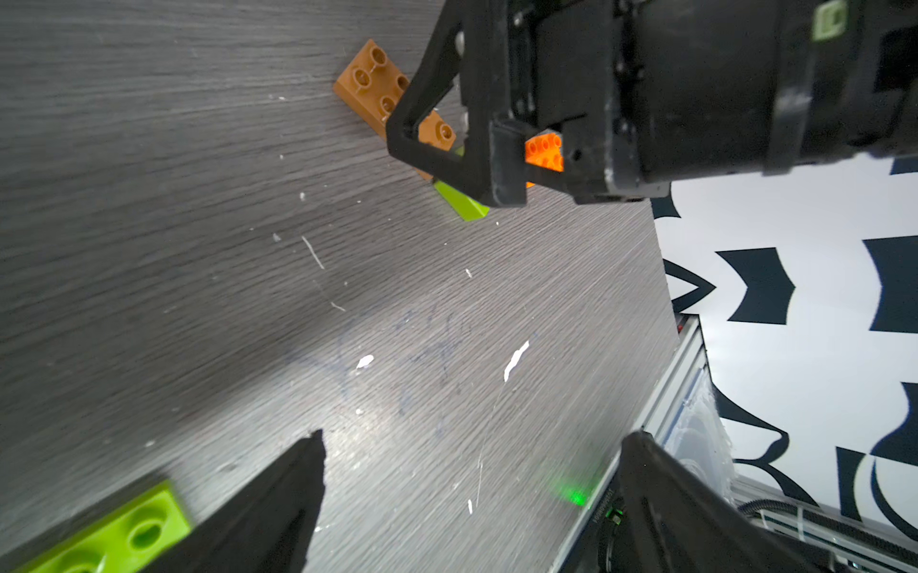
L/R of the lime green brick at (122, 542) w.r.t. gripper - Left.
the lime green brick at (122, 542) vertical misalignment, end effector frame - Down: 0.03 meters.
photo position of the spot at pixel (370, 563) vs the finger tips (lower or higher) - Lower.
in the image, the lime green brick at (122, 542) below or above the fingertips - Below.
